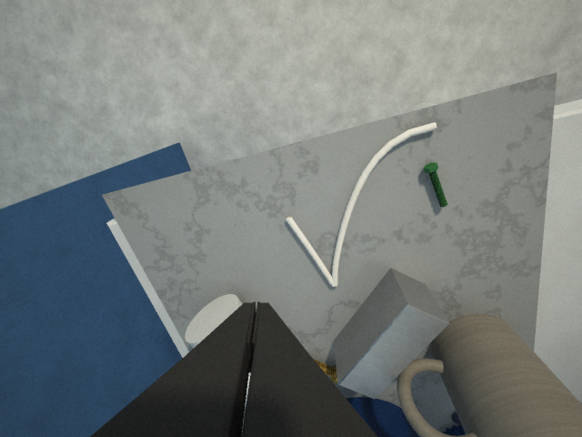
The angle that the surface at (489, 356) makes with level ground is 88 degrees.
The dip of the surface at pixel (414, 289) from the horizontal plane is 90 degrees.
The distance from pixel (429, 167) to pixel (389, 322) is 4 in.
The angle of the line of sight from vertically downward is 24 degrees.
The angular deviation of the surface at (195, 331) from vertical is 0 degrees.
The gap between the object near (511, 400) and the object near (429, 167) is 4 in.
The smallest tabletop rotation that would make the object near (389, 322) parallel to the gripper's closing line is 64 degrees.
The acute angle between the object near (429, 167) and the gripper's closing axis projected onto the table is 61 degrees.
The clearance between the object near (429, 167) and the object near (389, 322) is 2 in.
